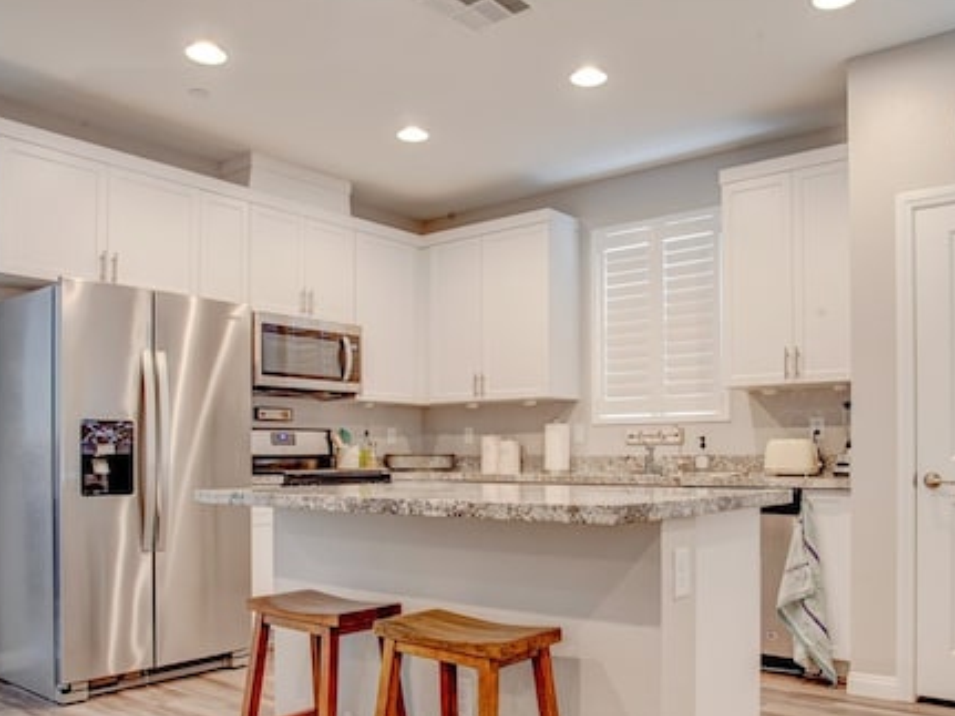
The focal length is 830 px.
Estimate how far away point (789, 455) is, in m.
4.234
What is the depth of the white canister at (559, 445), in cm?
535.9
